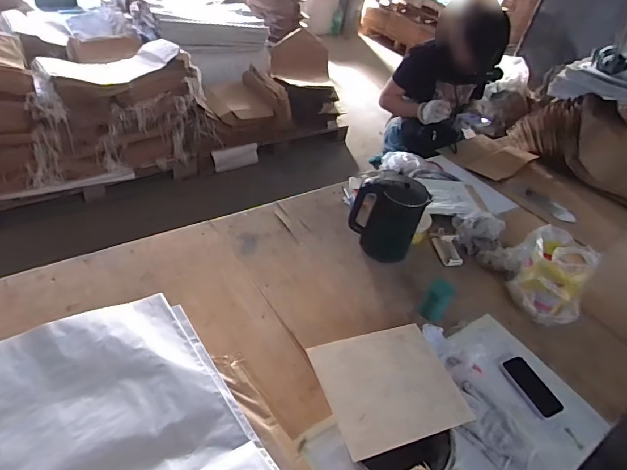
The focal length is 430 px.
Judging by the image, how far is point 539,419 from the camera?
956mm

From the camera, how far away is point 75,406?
0.76 meters

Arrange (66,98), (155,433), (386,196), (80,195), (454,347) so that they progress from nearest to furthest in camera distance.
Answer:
1. (155,433)
2. (454,347)
3. (386,196)
4. (66,98)
5. (80,195)

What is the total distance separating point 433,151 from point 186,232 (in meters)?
1.24

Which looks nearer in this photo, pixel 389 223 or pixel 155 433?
pixel 155 433

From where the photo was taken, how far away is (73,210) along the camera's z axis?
7.492 ft

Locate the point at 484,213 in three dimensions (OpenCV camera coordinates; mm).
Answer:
(563, -72, 1426)

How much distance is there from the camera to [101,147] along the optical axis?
2202 millimetres

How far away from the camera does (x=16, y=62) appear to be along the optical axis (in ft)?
7.13

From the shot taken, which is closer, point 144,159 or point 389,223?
point 389,223

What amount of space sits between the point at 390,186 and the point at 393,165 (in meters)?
0.53

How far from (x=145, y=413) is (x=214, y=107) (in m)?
2.15

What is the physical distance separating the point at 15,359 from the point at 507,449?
3.186 feet

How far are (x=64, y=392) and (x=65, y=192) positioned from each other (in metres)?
1.74

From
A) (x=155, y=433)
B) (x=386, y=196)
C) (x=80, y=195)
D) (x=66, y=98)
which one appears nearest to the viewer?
(x=155, y=433)

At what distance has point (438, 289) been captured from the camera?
1.12 meters

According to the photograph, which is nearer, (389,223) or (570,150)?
(389,223)

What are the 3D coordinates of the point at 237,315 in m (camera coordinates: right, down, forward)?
(-0.186, 0.198, 1.066)

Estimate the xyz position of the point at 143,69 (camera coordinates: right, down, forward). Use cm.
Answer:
(-86.4, -84.1, 221.1)

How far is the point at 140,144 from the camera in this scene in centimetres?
232.5

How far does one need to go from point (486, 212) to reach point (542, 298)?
38.3 cm

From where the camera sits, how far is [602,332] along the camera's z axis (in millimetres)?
1128

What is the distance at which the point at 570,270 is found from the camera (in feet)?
3.58
